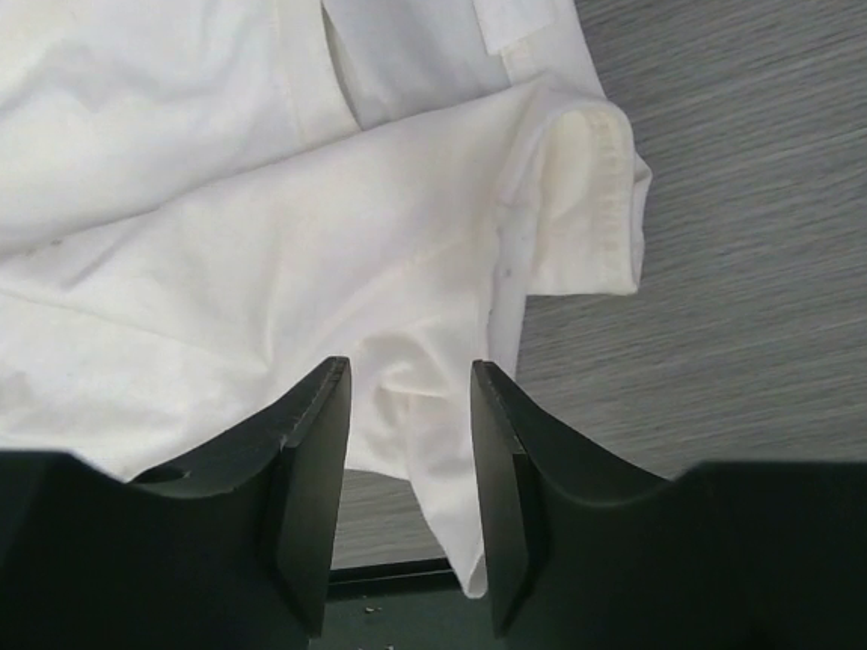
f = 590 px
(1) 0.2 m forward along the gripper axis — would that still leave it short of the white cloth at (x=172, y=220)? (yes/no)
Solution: no
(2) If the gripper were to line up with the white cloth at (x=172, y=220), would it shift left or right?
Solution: left
